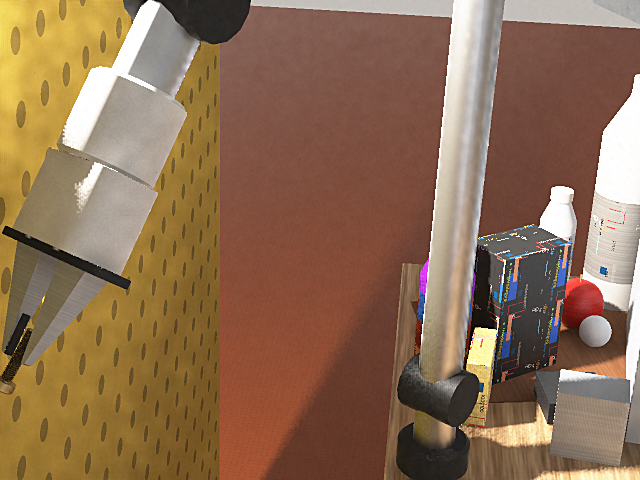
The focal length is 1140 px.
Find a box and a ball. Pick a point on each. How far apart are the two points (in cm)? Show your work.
Box: pixel (483, 370), depth ~ 123.5 cm
Ball: pixel (595, 331), depth ~ 141.8 cm
Gap in the image plane ~ 16.7 cm
Depth gap = 141.8 - 123.5 = 18.3 cm
Distance = sqrt(gap in the image plane**2 + depth gap**2) = sqrt(16.7**2 + 18.3**2) = 24.8 cm
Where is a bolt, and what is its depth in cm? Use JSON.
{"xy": [14, 366], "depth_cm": 70.7}
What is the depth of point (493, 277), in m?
1.304
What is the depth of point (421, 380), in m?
1.141
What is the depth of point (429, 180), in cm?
367.9
